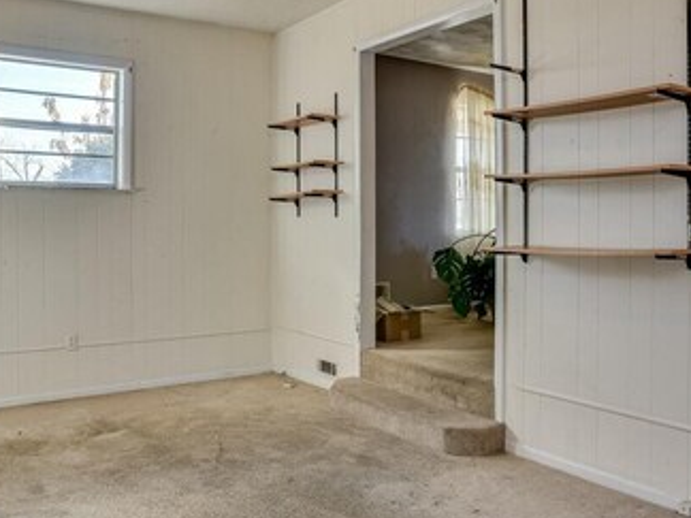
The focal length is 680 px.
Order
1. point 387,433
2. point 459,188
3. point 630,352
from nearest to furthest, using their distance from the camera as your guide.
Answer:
point 630,352 < point 387,433 < point 459,188

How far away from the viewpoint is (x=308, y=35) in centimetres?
508

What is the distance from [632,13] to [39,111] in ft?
11.8

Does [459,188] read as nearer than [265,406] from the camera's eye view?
No

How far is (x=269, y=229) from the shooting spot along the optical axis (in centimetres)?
552

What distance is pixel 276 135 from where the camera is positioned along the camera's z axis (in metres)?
5.46

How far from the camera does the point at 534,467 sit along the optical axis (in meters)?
3.43

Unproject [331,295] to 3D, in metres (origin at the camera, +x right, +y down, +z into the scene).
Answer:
(-0.11, 0.26, 4.92)

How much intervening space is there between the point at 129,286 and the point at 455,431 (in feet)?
8.41

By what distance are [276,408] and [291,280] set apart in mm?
1203

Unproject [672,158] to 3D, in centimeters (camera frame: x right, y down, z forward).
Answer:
(135, -42, 295)

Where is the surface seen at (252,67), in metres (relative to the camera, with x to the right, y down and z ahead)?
(-0.76, -1.55, 5.38)

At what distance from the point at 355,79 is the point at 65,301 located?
253 cm

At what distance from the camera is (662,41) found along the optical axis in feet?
9.77

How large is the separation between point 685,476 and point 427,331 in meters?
2.71

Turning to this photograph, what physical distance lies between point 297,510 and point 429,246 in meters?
4.03

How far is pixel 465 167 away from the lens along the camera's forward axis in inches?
270

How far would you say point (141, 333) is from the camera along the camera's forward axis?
16.1ft

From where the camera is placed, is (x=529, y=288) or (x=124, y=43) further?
(x=124, y=43)

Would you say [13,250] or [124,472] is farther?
[13,250]

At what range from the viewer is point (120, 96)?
188 inches

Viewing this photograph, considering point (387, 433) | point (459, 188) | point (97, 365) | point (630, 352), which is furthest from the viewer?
point (459, 188)

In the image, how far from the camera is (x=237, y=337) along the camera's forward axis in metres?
5.36
